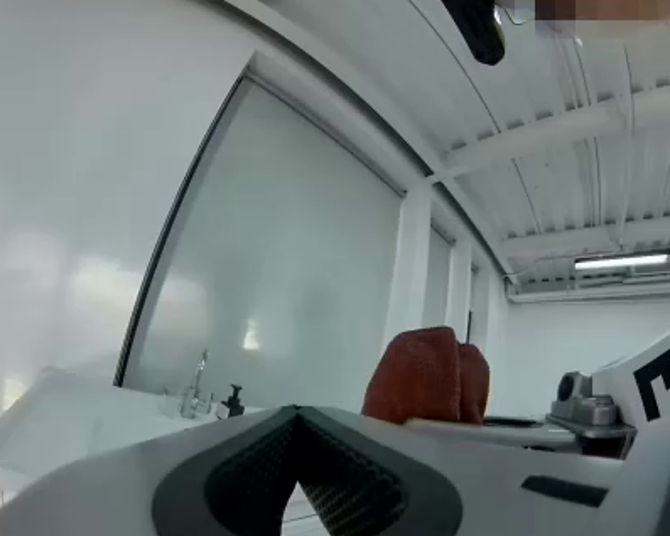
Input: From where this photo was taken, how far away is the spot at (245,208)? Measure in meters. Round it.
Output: 1.24 m
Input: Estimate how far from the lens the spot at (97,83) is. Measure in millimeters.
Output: 654 mm
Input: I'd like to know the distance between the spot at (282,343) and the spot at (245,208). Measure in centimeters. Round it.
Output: 73 cm
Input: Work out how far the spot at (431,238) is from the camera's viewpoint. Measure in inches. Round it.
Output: 111 in
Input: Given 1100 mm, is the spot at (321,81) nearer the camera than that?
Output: no
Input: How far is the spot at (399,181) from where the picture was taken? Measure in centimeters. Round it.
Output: 233 cm
